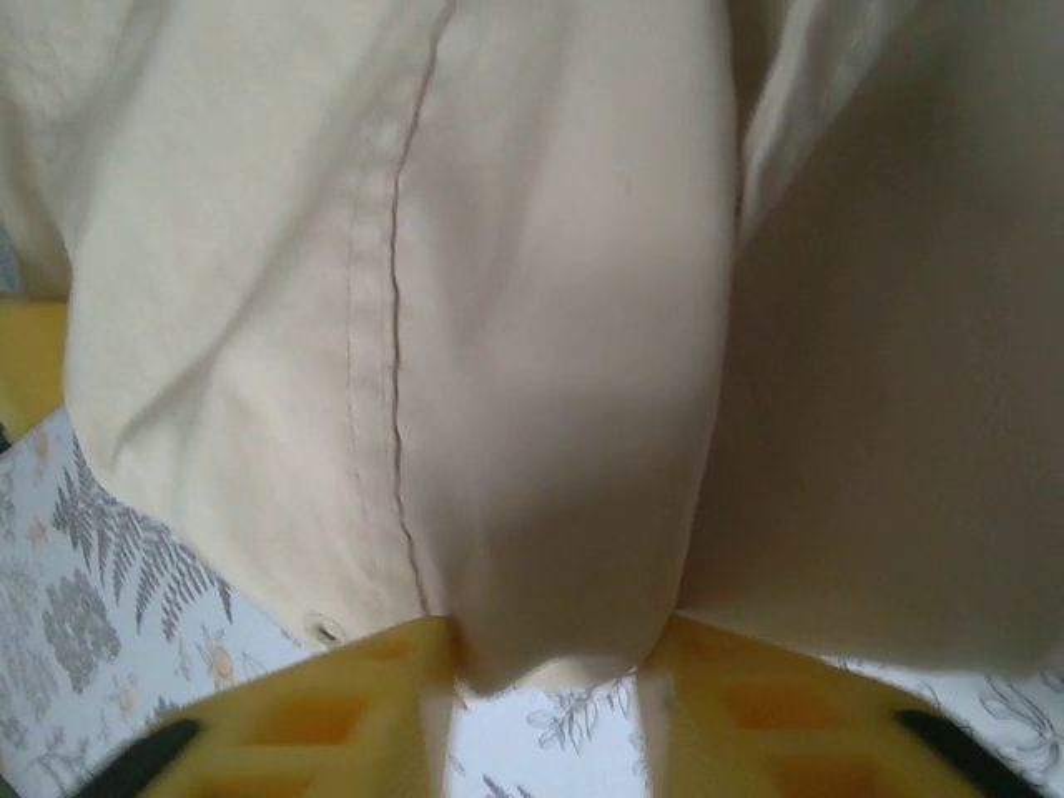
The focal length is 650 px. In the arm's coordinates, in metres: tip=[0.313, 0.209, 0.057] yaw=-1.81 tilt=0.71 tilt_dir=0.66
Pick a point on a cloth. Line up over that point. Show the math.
Cloth: at (499, 333)
Spot straight below the gripper: (545, 645)
Error right in the image ≈ -0.005 m
Error up in the image ≈ 0.045 m
Image right, in the arm's axes = (cos(yaw), sin(yaw)) = (cos(-1.81), sin(-1.81)) = (-0.237, -0.972)
Image up, in the arm's axes = (-sin(yaw), cos(yaw)) = (0.972, -0.237)
Move = error right × image right + error up × image up = -0.005 × (-0.237, -0.972) + 0.045 × (0.972, -0.237) = (0.045, -0.006) m
Goal = tip + move = (0.313, 0.209) + (0.045, -0.006) = (0.358, 0.203) m
Length of the move = √(0.045² + (-0.006)²) = 0.045 m
Lined up before the move (within 0.02 m)? 0.045 ≥ 0.02, so no
